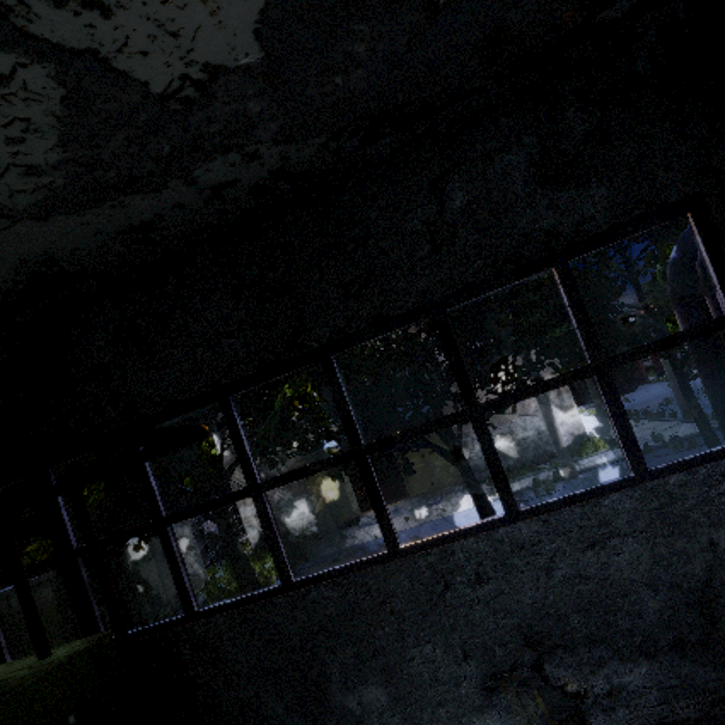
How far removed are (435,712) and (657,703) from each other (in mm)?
2199

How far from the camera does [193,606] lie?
614 cm

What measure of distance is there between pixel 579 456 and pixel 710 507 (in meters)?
20.6

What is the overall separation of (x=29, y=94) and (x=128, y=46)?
0.76 m

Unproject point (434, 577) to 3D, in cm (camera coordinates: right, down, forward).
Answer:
(77, 233, 565)

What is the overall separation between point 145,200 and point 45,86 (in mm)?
1731

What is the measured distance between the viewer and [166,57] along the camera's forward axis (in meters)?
4.01

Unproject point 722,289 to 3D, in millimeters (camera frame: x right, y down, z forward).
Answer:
(3453, -658, 5460)

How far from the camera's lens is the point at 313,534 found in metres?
28.8

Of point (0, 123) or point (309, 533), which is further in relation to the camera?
point (309, 533)

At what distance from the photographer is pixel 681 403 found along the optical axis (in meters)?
25.5

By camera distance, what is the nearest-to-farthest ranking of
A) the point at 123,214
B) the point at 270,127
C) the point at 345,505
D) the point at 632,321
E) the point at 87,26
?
the point at 87,26 < the point at 270,127 < the point at 123,214 < the point at 632,321 < the point at 345,505

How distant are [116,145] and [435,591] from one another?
5.16 m

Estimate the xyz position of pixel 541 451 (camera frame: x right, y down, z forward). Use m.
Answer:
(8.90, 4.59, 27.13)

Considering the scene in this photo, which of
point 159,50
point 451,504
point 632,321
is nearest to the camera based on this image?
point 159,50

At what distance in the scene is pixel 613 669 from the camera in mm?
5262

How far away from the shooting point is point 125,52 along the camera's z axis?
384 centimetres

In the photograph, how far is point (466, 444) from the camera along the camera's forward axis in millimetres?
27798

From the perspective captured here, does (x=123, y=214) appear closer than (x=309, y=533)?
Yes

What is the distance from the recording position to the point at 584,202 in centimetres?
573

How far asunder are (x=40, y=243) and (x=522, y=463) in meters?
25.3

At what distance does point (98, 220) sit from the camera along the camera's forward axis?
18.3 ft
